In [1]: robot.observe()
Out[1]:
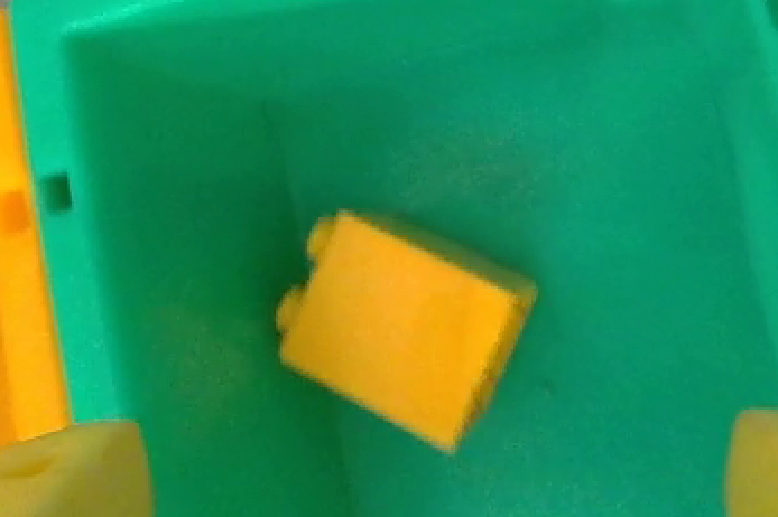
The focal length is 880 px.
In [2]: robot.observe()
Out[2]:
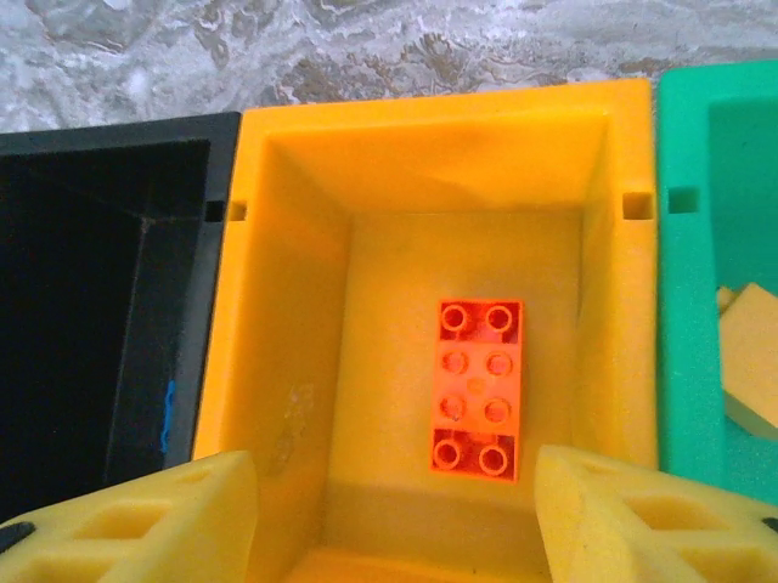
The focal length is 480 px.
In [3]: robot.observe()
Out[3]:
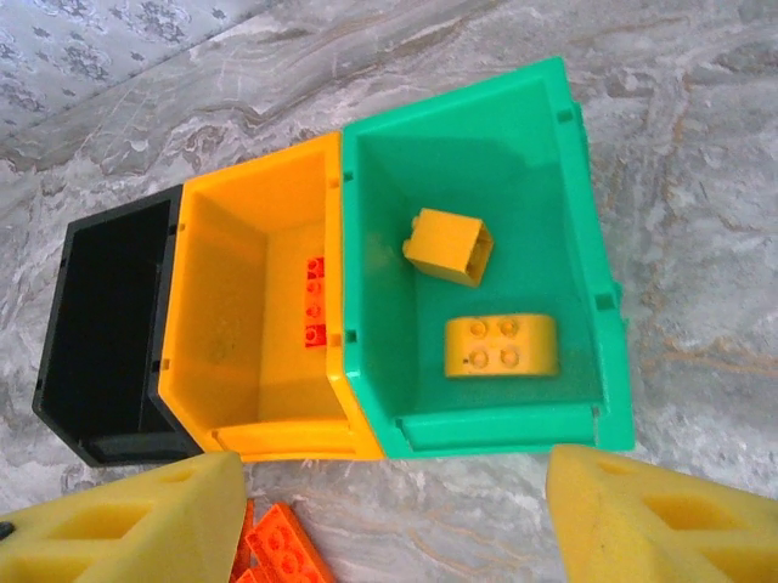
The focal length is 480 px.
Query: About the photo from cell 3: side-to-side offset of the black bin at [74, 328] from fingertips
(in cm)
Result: 23.1 cm left or so.
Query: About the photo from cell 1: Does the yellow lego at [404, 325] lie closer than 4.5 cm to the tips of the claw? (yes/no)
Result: No.
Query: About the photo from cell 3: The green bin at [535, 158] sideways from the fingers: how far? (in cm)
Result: I'd say 8.6 cm right.
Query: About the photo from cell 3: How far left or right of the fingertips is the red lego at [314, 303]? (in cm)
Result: Maybe 5.0 cm left.
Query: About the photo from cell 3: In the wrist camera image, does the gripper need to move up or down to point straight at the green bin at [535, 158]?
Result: I'd say up.
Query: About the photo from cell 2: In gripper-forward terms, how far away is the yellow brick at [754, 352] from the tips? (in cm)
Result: Roughly 4.8 cm ahead of the tips.
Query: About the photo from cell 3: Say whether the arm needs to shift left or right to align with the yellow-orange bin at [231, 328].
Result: Left, that's it.
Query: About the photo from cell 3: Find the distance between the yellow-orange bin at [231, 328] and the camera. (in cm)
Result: Depth: 31.8 cm.
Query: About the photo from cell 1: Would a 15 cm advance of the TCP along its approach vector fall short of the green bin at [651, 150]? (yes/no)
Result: No.
